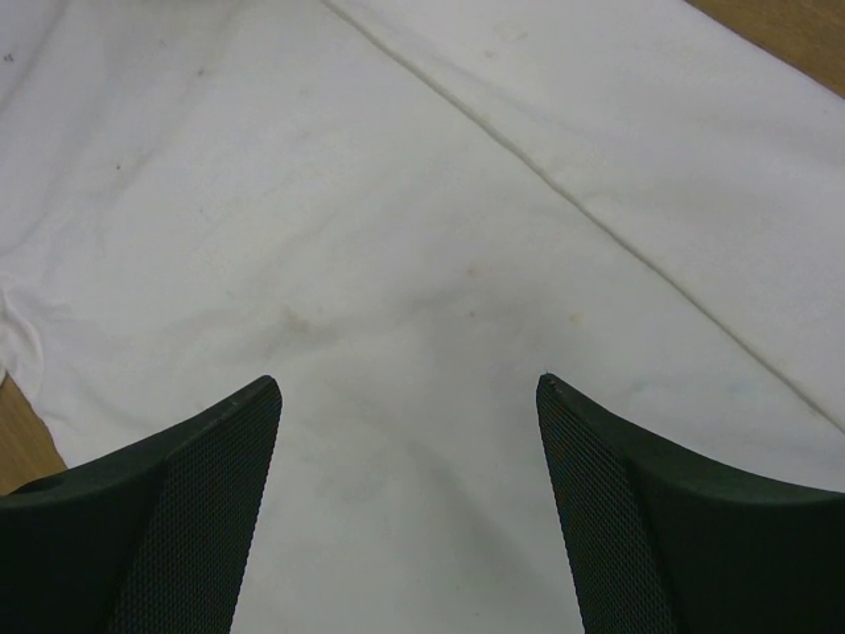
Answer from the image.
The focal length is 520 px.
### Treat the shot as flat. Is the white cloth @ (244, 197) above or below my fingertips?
Above.

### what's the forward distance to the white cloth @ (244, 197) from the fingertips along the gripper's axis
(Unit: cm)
15.1 centimeters.

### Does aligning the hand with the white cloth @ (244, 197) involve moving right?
No.

